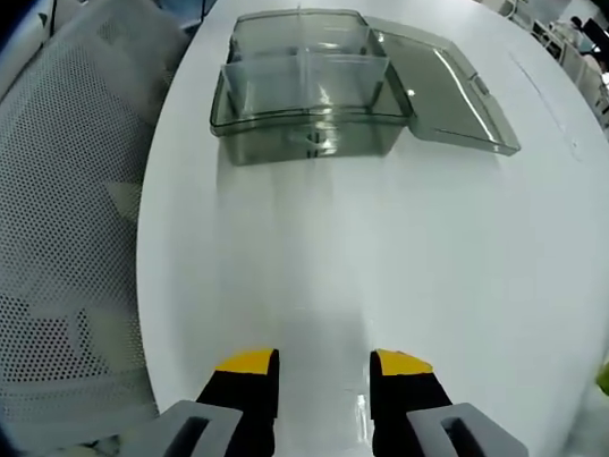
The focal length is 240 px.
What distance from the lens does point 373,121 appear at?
0.119m

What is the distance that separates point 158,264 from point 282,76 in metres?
0.152

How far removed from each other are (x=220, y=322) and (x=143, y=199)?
0.367ft

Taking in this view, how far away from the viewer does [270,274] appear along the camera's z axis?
139 millimetres

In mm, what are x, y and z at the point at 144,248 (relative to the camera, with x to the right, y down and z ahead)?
(-115, 12, 144)

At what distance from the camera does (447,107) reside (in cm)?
15.0

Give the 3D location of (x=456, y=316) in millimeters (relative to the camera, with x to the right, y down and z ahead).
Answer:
(101, 58, 129)

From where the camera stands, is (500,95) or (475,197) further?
(500,95)

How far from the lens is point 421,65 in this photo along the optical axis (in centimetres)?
16.4

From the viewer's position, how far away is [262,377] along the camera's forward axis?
79 mm

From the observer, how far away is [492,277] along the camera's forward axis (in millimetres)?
135

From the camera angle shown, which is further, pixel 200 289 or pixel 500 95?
pixel 500 95

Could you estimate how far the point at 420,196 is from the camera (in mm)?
152

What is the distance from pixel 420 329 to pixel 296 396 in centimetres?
8.8

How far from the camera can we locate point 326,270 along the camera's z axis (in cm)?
14.0

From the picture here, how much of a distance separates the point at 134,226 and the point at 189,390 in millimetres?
127

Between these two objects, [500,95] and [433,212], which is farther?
[500,95]

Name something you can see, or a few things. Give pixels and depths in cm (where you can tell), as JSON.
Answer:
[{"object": "box", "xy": [303, 93], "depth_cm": 16.0}, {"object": "mesh chair", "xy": [65, 252]}]
